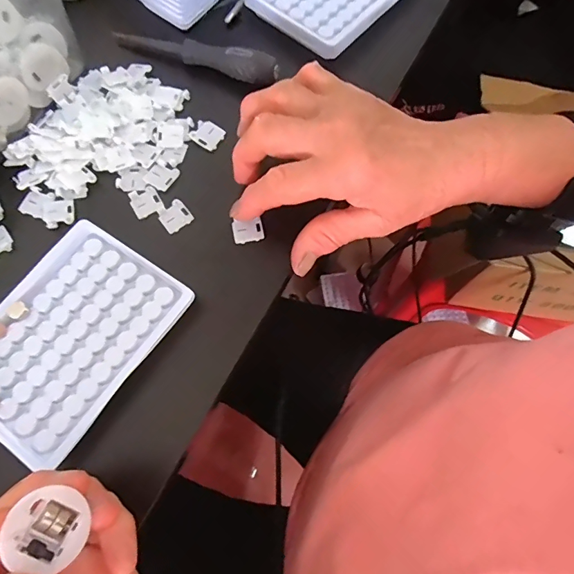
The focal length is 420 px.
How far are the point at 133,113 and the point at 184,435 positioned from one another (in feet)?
0.78

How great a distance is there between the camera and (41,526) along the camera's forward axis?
0.582ft

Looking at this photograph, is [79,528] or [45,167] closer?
[79,528]

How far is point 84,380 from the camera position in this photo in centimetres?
25.2

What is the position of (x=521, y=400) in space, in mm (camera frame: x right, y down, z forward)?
(110, 53, 198)

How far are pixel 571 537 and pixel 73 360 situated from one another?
0.849 ft

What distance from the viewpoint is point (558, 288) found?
49.0cm

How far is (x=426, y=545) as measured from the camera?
0.636 feet

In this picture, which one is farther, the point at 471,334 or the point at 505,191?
the point at 471,334

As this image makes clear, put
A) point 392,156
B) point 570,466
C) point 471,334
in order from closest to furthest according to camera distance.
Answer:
point 570,466, point 392,156, point 471,334

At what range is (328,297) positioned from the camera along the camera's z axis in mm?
983

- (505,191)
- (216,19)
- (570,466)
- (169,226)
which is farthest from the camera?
(216,19)

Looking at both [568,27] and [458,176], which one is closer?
[458,176]

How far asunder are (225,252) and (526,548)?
220mm

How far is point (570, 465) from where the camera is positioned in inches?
6.61

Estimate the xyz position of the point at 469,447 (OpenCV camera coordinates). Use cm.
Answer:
(8.7, 7.7, 20.3)

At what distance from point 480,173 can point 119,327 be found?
237 mm

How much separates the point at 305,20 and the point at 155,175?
0.17 metres

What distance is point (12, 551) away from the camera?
167 mm

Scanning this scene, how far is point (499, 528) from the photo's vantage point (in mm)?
173

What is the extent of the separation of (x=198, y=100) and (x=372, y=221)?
0.18m

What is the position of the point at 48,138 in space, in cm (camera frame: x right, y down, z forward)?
(-17.2, -10.7, 30.6)

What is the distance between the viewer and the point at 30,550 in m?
0.17
